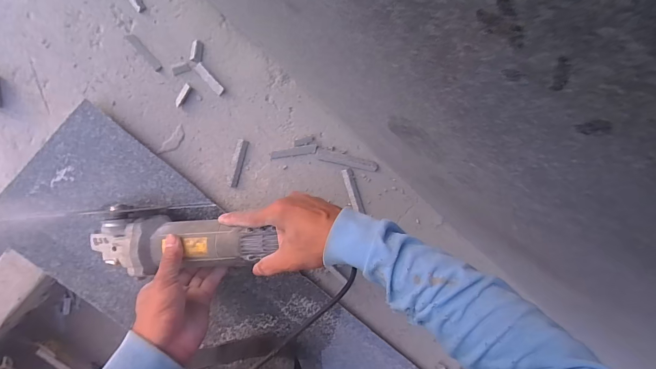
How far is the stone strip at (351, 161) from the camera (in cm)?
49.0
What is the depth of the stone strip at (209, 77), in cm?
45.8
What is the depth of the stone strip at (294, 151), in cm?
48.0
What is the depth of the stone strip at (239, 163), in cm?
47.6
